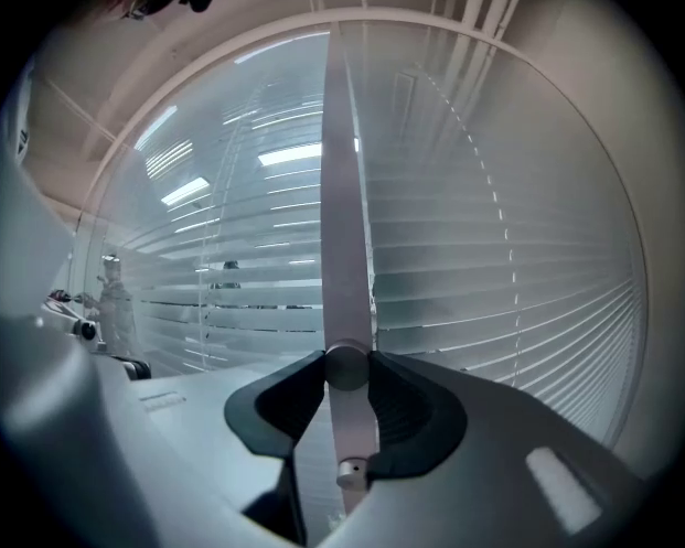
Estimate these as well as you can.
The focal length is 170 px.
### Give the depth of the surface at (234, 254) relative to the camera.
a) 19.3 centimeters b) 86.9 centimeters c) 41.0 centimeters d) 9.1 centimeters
a) 19.3 centimeters

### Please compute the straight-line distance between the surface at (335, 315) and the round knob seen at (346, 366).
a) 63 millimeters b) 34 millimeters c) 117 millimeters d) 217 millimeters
b) 34 millimeters

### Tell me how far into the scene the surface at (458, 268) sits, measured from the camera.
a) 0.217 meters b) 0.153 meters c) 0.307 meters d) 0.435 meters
b) 0.153 meters

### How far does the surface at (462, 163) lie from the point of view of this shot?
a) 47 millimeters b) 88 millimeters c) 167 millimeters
c) 167 millimeters

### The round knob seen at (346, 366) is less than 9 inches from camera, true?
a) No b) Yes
b) Yes

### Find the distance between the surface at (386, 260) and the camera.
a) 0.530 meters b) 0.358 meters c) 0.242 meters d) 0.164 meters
d) 0.164 meters

